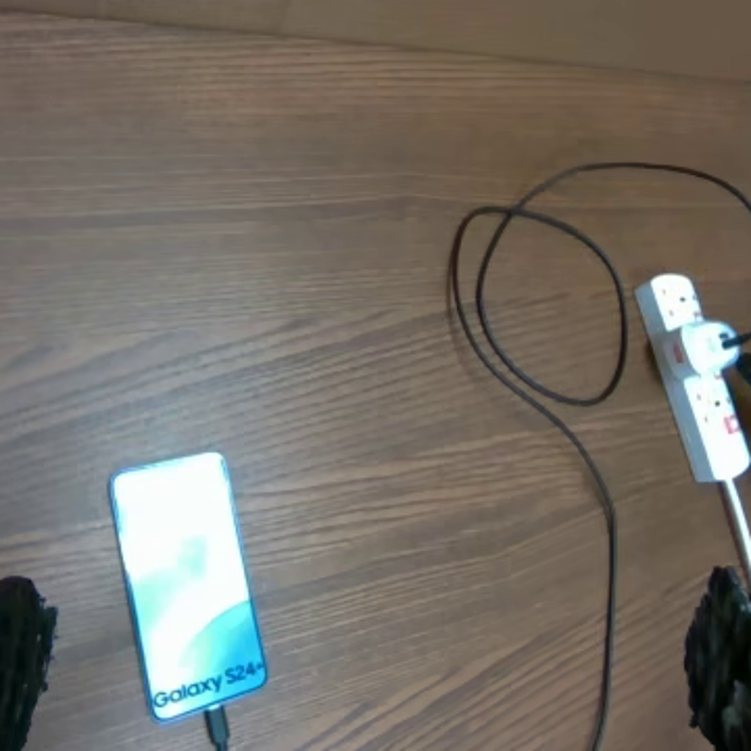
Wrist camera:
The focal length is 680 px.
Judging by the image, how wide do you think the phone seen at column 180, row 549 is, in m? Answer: I'd say 0.073 metres.
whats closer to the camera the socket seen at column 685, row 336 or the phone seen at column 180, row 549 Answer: That would be the phone.
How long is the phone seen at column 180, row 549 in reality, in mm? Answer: around 159 millimetres
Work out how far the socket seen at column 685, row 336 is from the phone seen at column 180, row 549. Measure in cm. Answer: My estimate is 48.0 centimetres.
